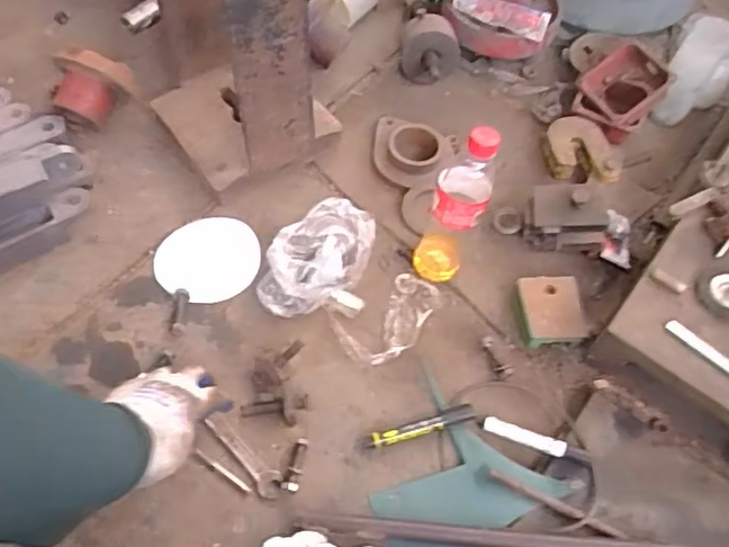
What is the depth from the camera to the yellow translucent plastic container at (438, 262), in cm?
86.9
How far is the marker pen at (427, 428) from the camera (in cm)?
75.5
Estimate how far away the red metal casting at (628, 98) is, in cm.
103.4
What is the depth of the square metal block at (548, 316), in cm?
83.5
